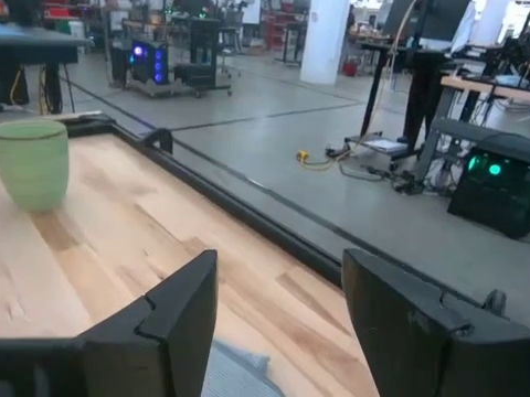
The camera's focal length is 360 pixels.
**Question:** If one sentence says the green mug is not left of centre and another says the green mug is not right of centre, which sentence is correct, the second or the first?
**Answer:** the second

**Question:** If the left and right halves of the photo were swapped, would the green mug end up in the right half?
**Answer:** yes

